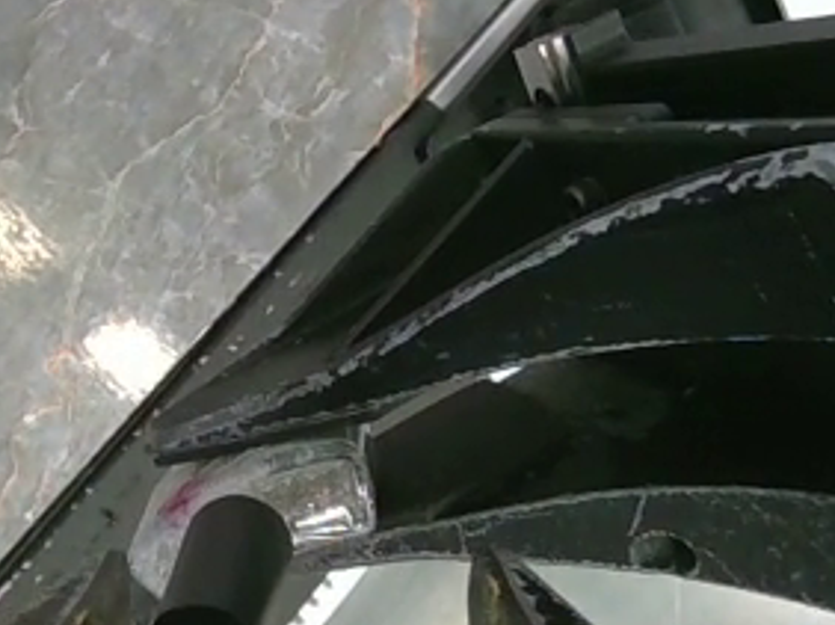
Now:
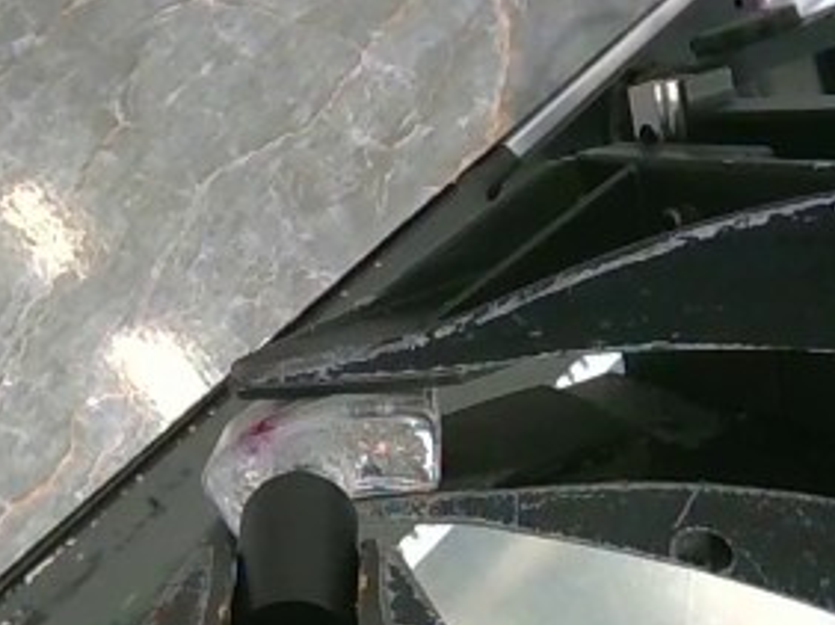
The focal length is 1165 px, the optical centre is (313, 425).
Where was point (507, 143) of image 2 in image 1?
[429, 97]
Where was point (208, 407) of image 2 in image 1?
[152, 408]
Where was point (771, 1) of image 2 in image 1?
out of view
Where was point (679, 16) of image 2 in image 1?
out of view
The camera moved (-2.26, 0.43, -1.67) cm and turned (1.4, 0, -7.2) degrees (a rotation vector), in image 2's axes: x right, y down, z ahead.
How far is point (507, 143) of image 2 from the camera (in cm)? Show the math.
Match in image 1: (429, 97)
Lens distortion: small
Without the rotation = (429, 97) rotated by (-1.4, 0, 7.2) degrees = (466, 144)
Parallax in x = 466 - 507 = -41 px
Pixels from centre = 466 - 313 = 153 px
Depth = (focal length * move right - pixels from centre * move ahead) / parallax = (1165 * (-2.26) - 153 * (-1.67)) / (-41) = (-2632.9 - (-255.51)) / (-41) = -2377.39 / (-41) = 58.0 cm
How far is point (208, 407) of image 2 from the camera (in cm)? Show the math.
Match in image 1: (152, 408)
Lens distortion: small
Without the rotation = (152, 408) rotated by (-1.4, 0, 7.2) degrees = (154, 416)
Parallax in x = 154 - 208 = -54 px
Pixels from centre = 154 - 313 = -159 px
Depth = (focal length * move right - pixels from centre * move ahead) / parallax = (1165 * (-2.26) - (-159) * (-1.67)) / (-54) = (-2632.9 - 265.53) / (-54) = -2898.43 / (-54) = 53.7 cm
